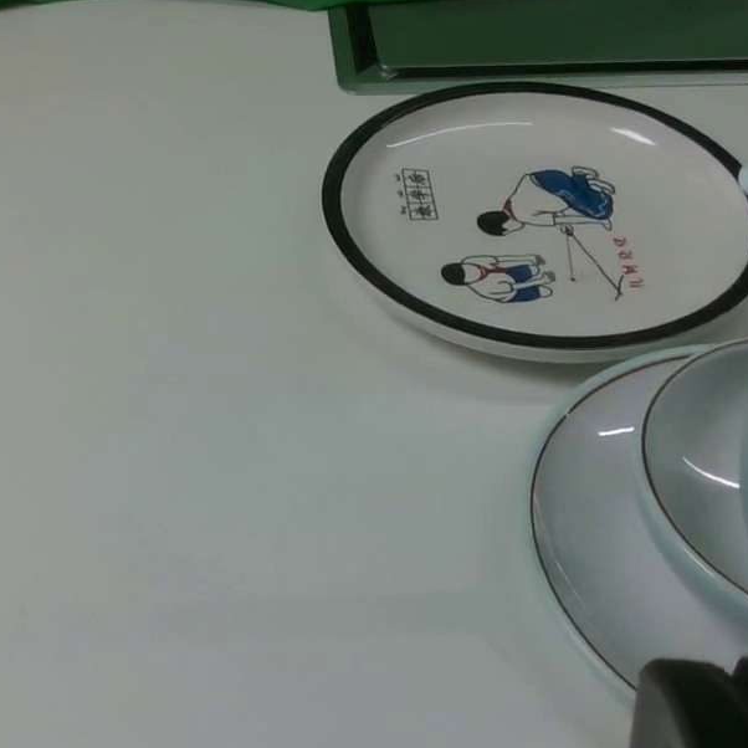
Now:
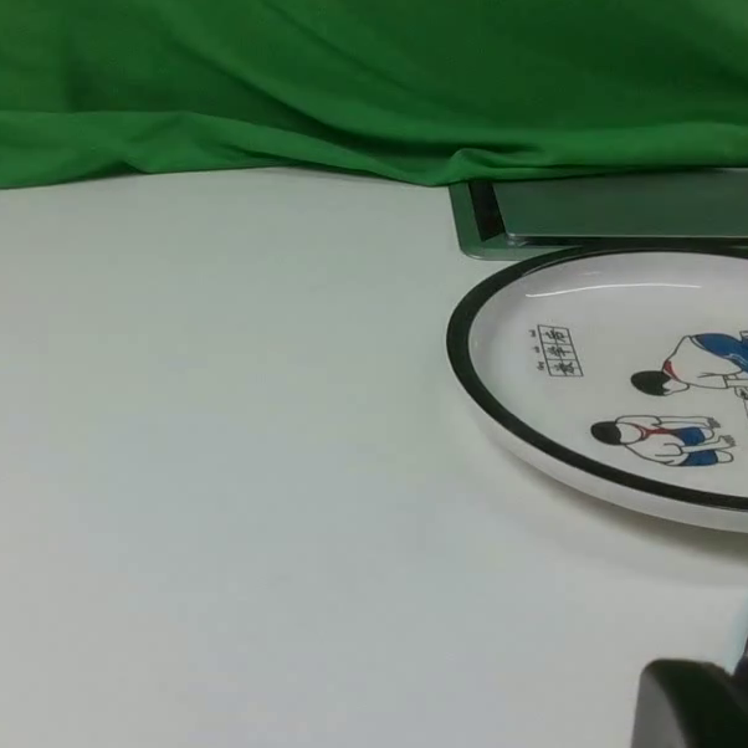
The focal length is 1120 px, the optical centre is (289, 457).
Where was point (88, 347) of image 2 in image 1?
[10, 206]
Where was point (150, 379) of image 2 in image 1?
[69, 237]
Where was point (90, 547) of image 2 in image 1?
[35, 401]
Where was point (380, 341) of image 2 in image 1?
[267, 188]
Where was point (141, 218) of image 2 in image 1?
[41, 58]
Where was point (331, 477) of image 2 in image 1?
[228, 326]
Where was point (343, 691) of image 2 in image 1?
[244, 510]
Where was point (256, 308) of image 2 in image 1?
[156, 158]
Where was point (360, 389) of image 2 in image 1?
[251, 239]
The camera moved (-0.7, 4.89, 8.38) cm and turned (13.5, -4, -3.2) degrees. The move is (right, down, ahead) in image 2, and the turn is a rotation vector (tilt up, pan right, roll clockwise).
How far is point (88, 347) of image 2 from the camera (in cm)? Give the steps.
Same point in image 1: (10, 206)
Lens distortion: small
Corrected for the turn = (10, 206) rotated by (-13.5, 4, 3.2) degrees = (105, 463)
Disparity in y = 463 - 347 = 116 px
Pixels from centre = 463 - 457 = 6 px
Depth = (focal length * move down - pixels from centre * move ahead) / disparity = (1120 * 4.89 - 6 * 8.38) / 116 = (5476.8 - 50.28) / 116 = 5426.52 / 116 = 46.8 cm
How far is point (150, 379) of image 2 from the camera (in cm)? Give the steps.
Same point in image 1: (69, 237)
Lens distortion: small
Corrected for the turn = (69, 237) rotated by (-13.5, 4, 3.2) degrees = (158, 495)
Disparity in y = 495 - 379 = 116 px
Pixels from centre = 495 - 457 = 38 px
Depth = (focal length * move down - pixels from centre * move ahead) / disparity = (1120 * 4.89 - 38 * 8.38) / 116 = (5476.8 - 318.44) / 116 = 5158.36 / 116 = 44.5 cm
